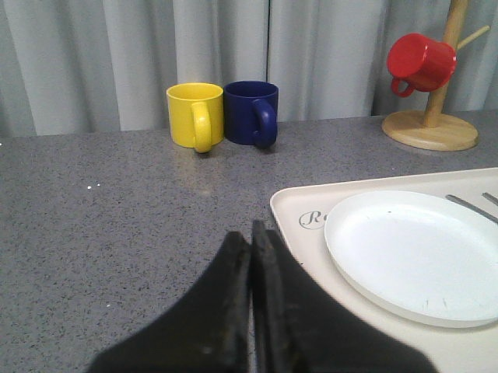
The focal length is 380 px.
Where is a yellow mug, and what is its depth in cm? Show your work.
Location: (194, 102)
Opposite edges: (169, 117), (222, 117)
Size in the image = 222 - 169 = 53 px
Physical size ≈ 8.4 cm
Distance = focal length · physical size / size in the image = 380 · 8.4 / 53 = 60.2 cm
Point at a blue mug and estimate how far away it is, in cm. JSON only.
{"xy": [250, 101], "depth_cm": 57.1}
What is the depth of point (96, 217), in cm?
44.0
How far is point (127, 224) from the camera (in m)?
0.430
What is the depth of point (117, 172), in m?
0.532
